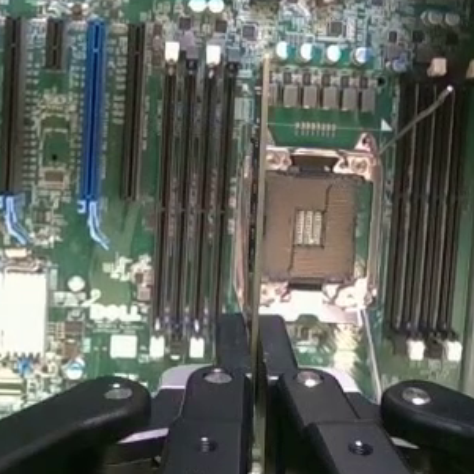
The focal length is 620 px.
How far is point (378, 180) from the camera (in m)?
0.328
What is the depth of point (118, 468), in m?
0.096
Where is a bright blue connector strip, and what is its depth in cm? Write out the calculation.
Location: (90, 185)
Opposite edges: (92, 19), (93, 240)
Size in pixels = √((93 - 92)² + (240 - 19)²) = 221 px
Actual size ≈ 11.0 cm
Depth = focal length · actual size / size in pixels = 620 · 11.0 / 221 = 30.9 cm
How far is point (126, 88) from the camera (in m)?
0.313
